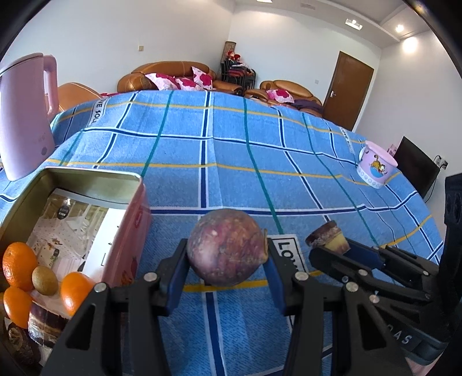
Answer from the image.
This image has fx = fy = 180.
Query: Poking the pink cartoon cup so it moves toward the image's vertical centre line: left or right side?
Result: right
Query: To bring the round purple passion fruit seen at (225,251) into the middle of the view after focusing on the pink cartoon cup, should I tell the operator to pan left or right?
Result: left
